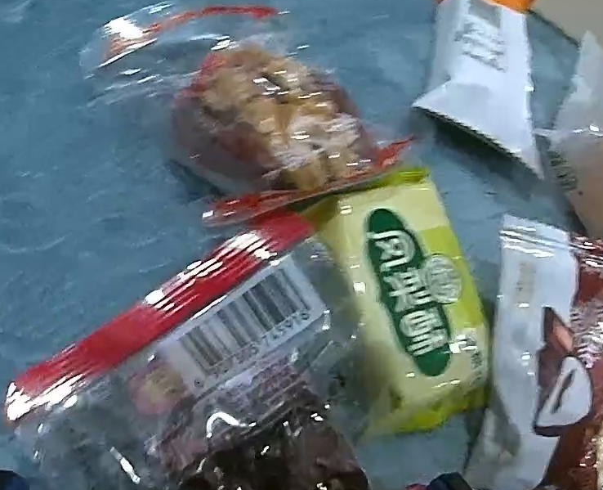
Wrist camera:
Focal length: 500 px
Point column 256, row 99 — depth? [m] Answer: 0.117 m
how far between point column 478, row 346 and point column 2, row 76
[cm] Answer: 15.8 cm
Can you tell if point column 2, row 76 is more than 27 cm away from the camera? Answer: no
